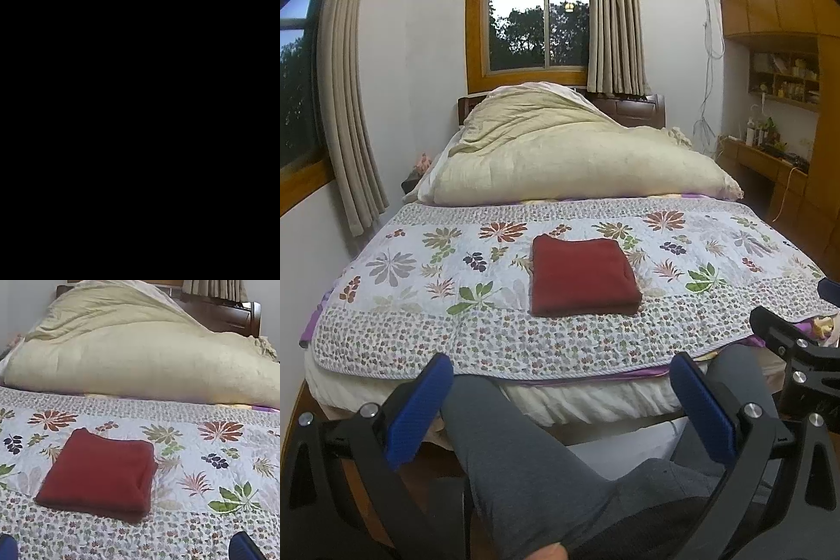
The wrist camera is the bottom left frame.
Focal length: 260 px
50 cm wide hole, the dark red cloth at 100,475 pass or not
[A] No
[B] Yes
B
What depth would a depth sensor at the camera report for the dark red cloth at 100,475?
[A] 107.8 cm
[B] 57.3 cm
B
If you stretched a string from the bulky cream duvet at 145,356 straight to the dark red cloth at 100,475, how long would it be?
[A] 37.0 cm
[B] 65.0 cm
B
Camera distance of the bulky cream duvet at 145,356?
[A] 101.6 cm
[B] 480.8 cm
[C] 286.4 cm
[D] 170.6 cm
A
